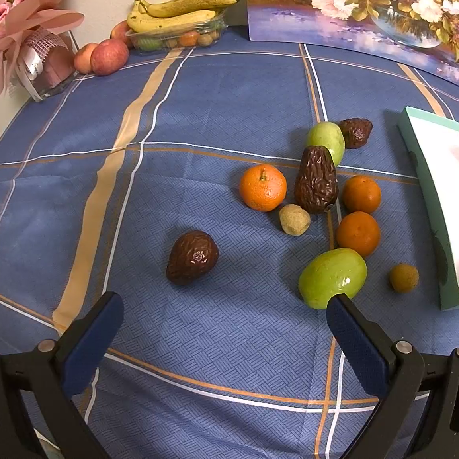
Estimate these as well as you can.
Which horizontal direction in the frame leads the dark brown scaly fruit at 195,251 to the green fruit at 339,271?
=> Right.
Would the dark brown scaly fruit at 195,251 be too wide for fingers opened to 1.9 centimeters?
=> Yes.
